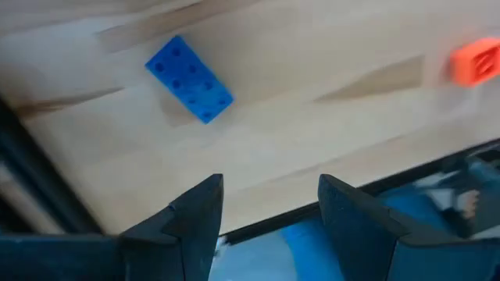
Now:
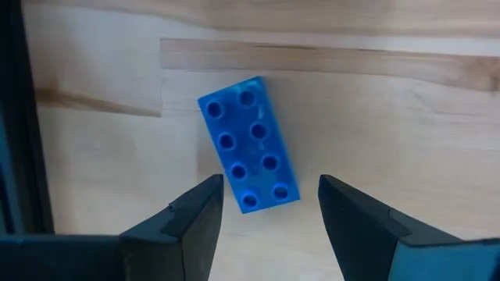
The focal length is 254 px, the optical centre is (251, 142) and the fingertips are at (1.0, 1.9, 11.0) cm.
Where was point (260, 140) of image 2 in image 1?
[195, 74]
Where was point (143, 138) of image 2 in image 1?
[117, 109]
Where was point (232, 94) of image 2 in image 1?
[166, 53]
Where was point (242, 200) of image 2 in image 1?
[202, 116]
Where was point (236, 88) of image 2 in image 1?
[167, 48]
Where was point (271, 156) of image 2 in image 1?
[206, 81]
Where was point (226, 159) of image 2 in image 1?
[181, 95]
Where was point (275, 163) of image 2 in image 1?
[211, 85]
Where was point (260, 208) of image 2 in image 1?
[214, 116]
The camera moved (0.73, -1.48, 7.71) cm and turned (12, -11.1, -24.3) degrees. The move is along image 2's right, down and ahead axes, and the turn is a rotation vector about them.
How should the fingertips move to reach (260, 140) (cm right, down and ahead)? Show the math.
In image 1: (195, 74)
Lens distortion: small
Without the rotation = (195, 74) rotated by (-12, 11.1, 24.3) degrees = (265, 122)
Parallax in y = 122 - 140 = -18 px
Pixels from centre = 122 - 142 = -20 px
Depth = (focal length · move down - pixels from centre · move ahead) / parallax = (254 · (-1.48) - (-20) · 7.71) / (-18) = (-375.92 - (-154.2)) / (-18) = -221.72 / (-18) = 12.3 cm
Right of the camera = (x - centre x) · depth / focal length = (260 - 251) · 12.3 / 254 = 0.4 cm
Down from the camera = (y - centre y) · depth / focal length = (140 - 142) · 12.3 / 254 = -0.1 cm
From the fingertips = (right, down, depth) - fingertips = (0.4, -0.1, 12.3) - (1.0, 1.9, 11.0) = (-0.6, -2.0, 1.3) cm
Between the fingers? no
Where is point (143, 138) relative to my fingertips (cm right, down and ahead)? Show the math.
In image 1: (117, 109)
Lens distortion: small
Without the rotation = (117, 109) rotated by (-12, 11.1, 24.3) degrees = (188, 124)
Parallax in x = 188 - 143 = 45 px
Pixels from centre = 188 - 251 = -63 px
Depth = (focal length · move right - pixels from centre · move ahead) / parallax = (254 · 0.73 - (-63) · 7.71) / 45 = (185.42 - (-485.73)) / 45 = 671.15 / 45 = 14.9 cm
Right of the camera = (x - centre x) · depth / focal length = (143 - 251) · 14.9 / 254 = -6.3 cm
Down from the camera = (y - centre y) · depth / focal length = (138 - 142) · 14.9 / 254 = -0.2 cm
From the fingertips = (right, down, depth) - fingertips = (-6.3, -0.2, 14.9) - (1.0, 1.9, 11.0) = (-7.3, -2.1, 3.9) cm
Between the fingers? no
